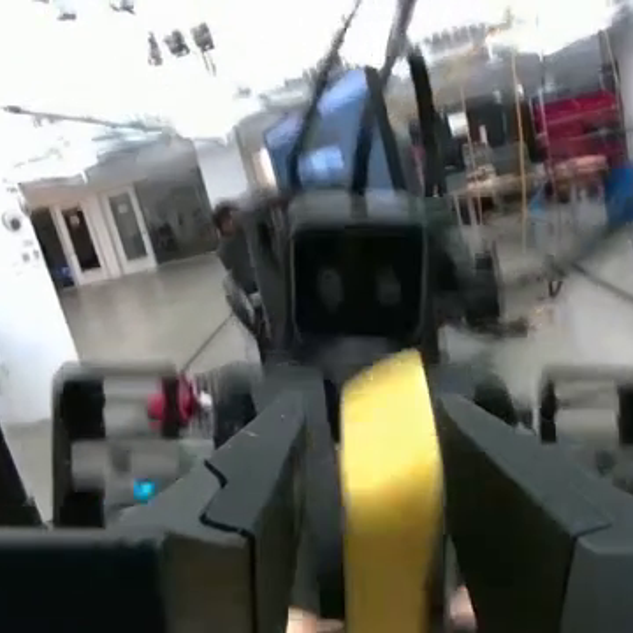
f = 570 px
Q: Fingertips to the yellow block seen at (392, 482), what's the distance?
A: 3.3 centimetres
